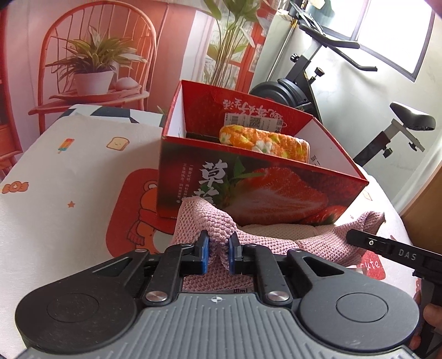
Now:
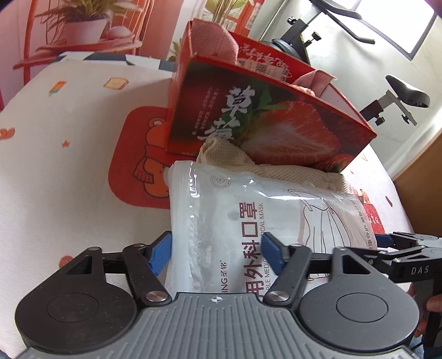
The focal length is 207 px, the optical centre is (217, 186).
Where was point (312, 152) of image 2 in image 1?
[297, 209]
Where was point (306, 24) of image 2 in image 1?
[308, 60]
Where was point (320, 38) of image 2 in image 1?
[322, 73]
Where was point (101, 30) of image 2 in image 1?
[108, 82]
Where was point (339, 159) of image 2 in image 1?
[329, 212]
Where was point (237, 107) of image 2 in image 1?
[213, 179]
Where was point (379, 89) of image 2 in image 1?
[386, 118]
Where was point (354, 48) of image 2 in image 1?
[358, 78]
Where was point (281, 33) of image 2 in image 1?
[286, 72]
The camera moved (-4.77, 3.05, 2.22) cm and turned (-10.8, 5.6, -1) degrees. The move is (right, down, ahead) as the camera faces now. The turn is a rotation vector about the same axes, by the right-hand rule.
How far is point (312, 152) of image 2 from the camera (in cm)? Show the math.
In image 1: (297, 209)
Lens distortion: too large to triangulate
Estimated depth ≈ 27.3 cm
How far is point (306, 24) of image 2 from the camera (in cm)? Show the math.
In image 1: (308, 60)
Lens distortion: too large to triangulate
Estimated depth ≈ 74.8 cm
